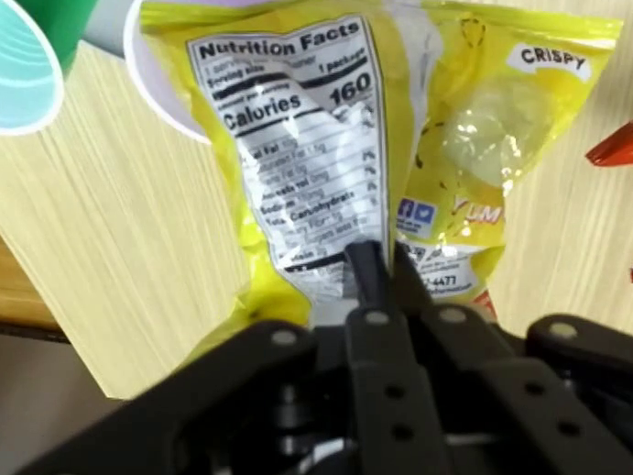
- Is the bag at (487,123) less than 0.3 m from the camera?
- yes
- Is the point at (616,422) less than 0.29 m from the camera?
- yes
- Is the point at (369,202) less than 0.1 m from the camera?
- no
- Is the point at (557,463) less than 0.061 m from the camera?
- no
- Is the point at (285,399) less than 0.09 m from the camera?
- no
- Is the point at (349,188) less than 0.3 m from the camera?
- yes
